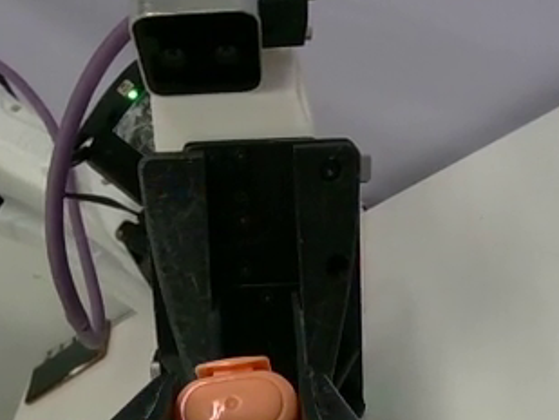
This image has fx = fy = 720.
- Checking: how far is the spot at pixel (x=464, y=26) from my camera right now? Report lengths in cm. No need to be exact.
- Approximately 70 cm.
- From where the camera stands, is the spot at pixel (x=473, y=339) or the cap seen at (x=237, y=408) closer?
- The cap seen at (x=237, y=408), it seems.
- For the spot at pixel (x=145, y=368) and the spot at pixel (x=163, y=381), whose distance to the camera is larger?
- My answer is the spot at pixel (x=145, y=368).
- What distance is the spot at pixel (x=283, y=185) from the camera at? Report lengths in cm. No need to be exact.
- Its depth is about 25 cm.
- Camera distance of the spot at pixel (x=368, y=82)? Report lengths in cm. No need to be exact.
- It's about 74 cm away.
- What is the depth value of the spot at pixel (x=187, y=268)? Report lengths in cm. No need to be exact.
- Close to 23 cm.
